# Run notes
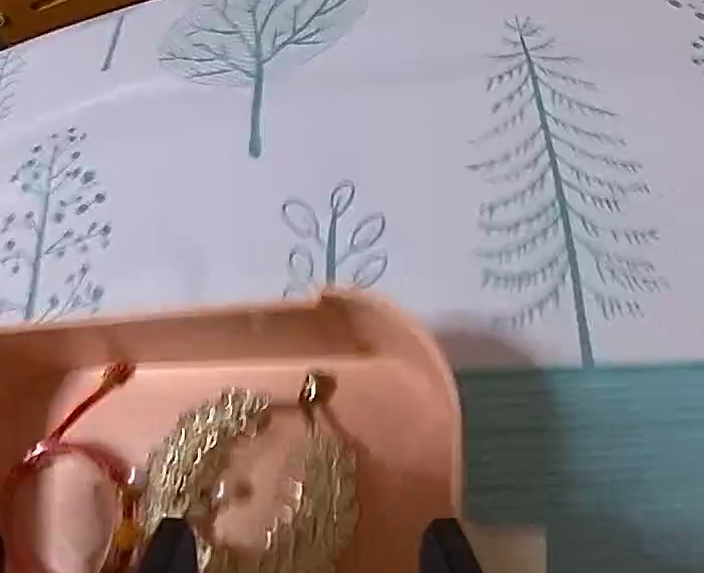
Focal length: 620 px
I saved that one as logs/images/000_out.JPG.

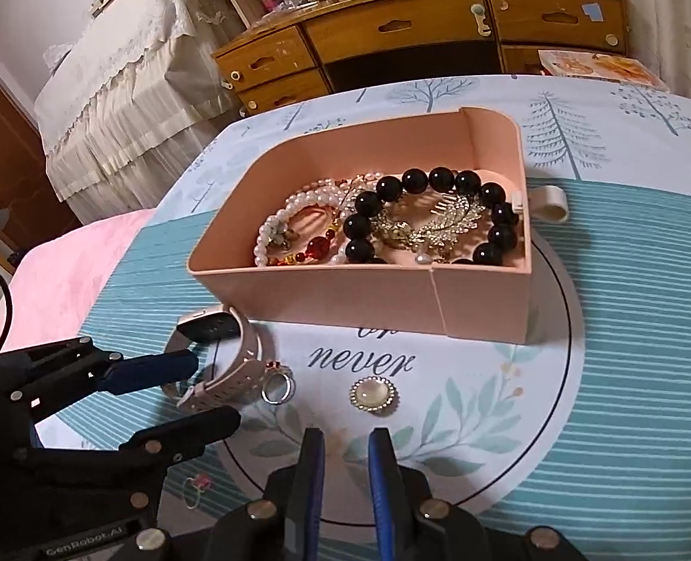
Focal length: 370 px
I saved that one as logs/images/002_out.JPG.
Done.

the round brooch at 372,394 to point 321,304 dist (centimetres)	5
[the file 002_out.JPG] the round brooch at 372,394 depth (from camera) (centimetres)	15
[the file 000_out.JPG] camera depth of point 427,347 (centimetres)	14
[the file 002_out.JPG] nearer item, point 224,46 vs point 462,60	point 462,60
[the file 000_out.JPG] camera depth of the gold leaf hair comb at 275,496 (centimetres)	18
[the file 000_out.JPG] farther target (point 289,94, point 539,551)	point 289,94
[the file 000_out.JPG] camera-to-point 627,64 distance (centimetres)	22
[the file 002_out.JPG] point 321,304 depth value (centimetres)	17
